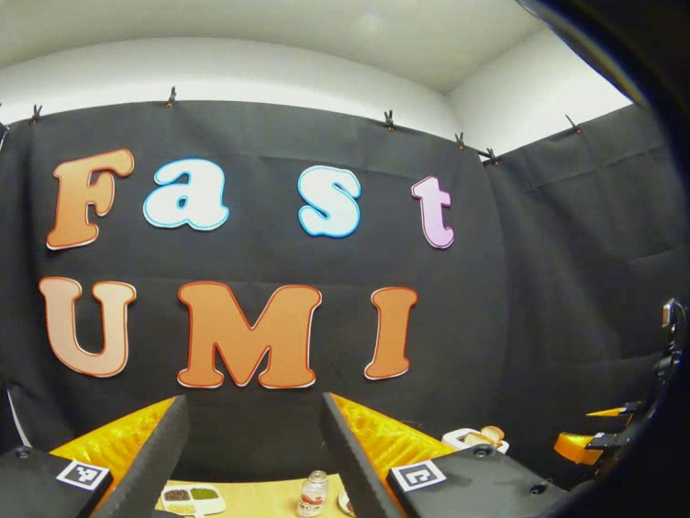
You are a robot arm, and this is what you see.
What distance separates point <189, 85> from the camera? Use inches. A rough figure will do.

Estimated at 35 inches.

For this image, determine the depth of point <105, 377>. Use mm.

That's 439 millimetres.

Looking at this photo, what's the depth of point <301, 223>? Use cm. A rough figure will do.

About 67 centimetres.

